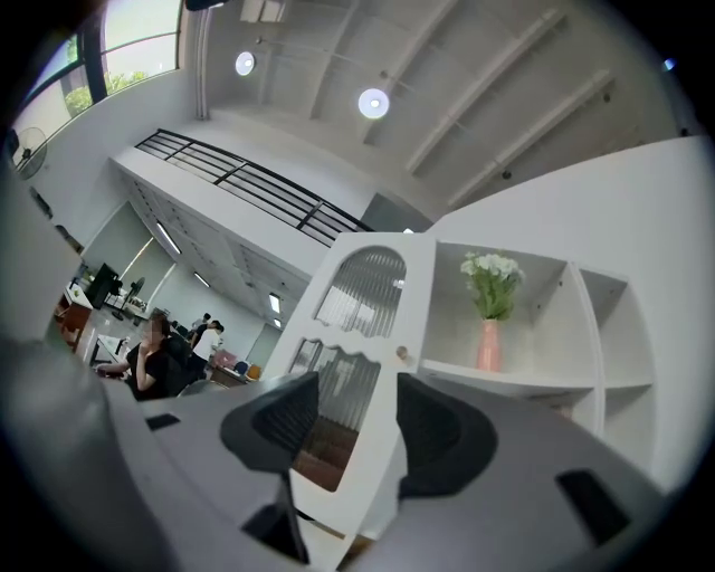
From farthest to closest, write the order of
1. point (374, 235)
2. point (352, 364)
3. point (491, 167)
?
point (491, 167), point (374, 235), point (352, 364)

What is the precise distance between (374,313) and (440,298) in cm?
34.5

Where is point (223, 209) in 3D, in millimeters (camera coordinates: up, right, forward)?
(955, -1630, 1621)

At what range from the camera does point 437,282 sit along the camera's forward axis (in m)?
0.53

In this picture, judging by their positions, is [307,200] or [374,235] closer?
[374,235]

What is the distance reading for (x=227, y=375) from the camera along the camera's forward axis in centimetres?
337.5

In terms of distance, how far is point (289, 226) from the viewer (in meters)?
1.93

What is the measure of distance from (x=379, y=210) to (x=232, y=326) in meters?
6.25

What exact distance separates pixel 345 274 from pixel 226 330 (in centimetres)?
686.8

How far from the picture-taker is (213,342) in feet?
10.24

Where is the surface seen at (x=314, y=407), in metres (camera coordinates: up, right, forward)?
(-0.070, -0.026, 0.085)

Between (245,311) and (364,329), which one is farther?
(245,311)

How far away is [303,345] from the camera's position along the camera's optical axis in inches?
13.23

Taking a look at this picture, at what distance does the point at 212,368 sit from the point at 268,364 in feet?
16.48

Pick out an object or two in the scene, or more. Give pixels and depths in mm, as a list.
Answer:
- vase (488, 341): 305 mm
- cabinet door (360, 303): 365 mm

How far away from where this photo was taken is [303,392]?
0.07m

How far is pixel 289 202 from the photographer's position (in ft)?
7.20

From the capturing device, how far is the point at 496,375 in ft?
0.72
